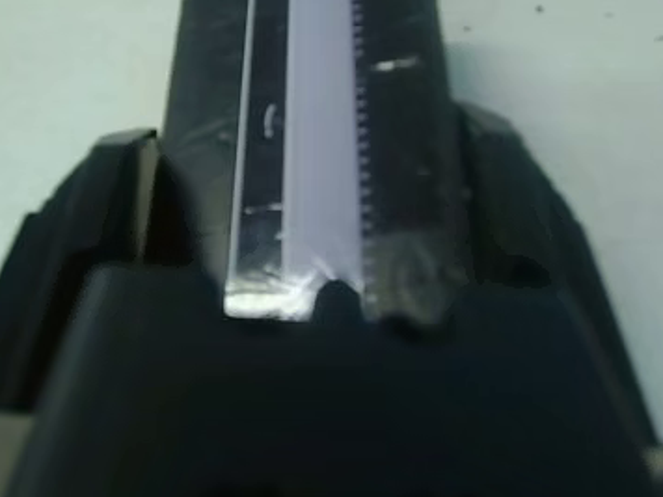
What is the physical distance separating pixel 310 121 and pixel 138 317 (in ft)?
0.167

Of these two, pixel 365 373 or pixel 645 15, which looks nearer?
pixel 365 373

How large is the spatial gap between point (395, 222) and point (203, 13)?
0.061 metres

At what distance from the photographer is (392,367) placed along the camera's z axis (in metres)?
0.053

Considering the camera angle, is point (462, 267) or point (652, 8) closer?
point (462, 267)

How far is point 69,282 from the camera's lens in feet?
0.234

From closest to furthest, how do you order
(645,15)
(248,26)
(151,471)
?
1. (151,471)
2. (248,26)
3. (645,15)

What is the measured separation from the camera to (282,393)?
0.050 metres

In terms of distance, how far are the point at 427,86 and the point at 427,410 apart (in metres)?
0.060

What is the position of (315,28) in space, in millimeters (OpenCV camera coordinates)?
(-3, -42, 100)

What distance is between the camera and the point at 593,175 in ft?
0.393

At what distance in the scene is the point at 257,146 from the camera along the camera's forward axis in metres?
0.093

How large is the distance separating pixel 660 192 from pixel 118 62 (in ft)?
0.442

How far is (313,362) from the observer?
5.2 cm

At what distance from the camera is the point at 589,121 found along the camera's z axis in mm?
124

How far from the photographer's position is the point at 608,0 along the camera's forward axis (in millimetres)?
135

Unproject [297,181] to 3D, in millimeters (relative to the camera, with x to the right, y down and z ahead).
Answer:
(-6, -11, 89)

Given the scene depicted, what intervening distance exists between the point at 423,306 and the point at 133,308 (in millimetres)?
41

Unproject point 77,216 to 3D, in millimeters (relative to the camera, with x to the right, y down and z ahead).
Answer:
(-37, -4, 78)

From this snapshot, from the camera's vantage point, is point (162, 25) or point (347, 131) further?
point (162, 25)

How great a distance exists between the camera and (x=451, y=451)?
48 millimetres

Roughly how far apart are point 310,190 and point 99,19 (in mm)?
105

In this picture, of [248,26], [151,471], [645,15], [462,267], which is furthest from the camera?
[645,15]
